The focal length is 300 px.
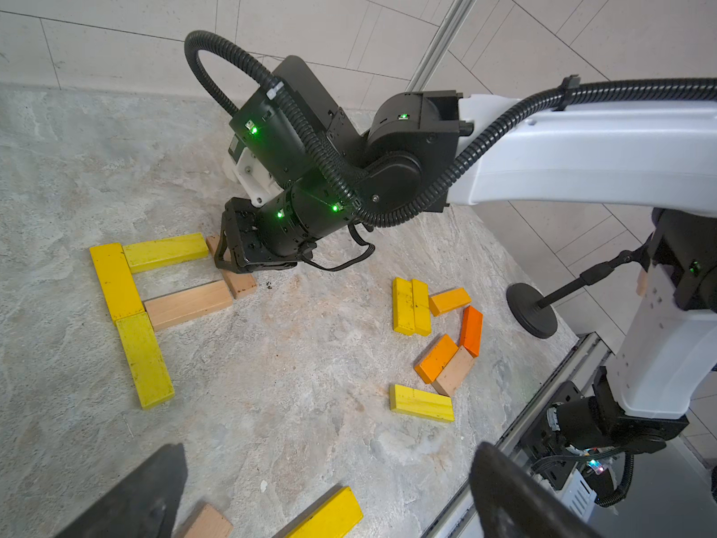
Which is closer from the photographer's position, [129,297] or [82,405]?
[82,405]

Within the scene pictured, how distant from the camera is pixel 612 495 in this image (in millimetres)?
470

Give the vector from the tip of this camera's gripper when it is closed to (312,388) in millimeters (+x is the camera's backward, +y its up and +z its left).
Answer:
(-245, -75, 45)

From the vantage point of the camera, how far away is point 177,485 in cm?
8.0

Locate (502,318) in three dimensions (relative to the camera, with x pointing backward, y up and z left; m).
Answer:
(-0.590, -0.090, -0.266)

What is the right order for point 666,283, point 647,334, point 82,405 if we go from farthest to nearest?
point 647,334 → point 666,283 → point 82,405

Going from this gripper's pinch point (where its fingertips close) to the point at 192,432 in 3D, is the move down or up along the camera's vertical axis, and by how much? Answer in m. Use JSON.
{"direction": "down", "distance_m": 0.088}

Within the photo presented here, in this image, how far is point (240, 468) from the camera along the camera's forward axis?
263 mm

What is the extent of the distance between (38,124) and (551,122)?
0.536 m

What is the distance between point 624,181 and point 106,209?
1.570 feet

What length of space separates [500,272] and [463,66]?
49.7 centimetres

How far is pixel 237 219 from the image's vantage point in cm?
29.6

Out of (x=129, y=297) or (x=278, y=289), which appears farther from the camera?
(x=278, y=289)

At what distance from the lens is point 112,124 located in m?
0.388

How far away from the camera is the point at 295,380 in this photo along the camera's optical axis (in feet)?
1.088

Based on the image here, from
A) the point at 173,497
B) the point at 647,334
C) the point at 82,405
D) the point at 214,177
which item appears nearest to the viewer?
the point at 173,497

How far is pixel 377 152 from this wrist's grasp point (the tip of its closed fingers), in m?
0.192

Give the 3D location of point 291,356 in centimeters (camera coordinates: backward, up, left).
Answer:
(-34.4, -9.7, 8.0)

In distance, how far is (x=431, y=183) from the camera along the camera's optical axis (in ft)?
0.716

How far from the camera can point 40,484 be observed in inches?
7.66

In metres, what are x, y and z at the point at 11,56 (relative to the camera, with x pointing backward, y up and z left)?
(-0.367, 0.269, 0.467)

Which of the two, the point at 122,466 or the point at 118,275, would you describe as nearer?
the point at 122,466

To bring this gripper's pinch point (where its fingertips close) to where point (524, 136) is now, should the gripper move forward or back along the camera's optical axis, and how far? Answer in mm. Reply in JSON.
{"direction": "forward", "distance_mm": 114}

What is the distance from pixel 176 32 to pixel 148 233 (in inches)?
13.56

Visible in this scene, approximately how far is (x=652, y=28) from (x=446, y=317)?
1.905ft

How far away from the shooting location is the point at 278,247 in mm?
310

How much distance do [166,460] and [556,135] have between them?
0.825ft
